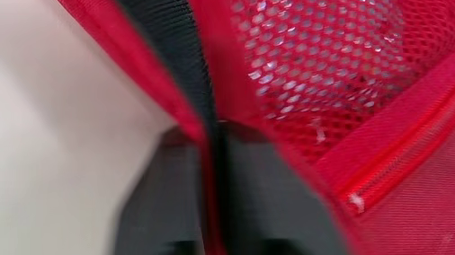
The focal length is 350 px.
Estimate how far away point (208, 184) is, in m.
0.077
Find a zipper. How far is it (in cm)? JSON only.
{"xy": [401, 158], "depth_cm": 11.1}
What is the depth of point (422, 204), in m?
0.109
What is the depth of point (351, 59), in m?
0.119
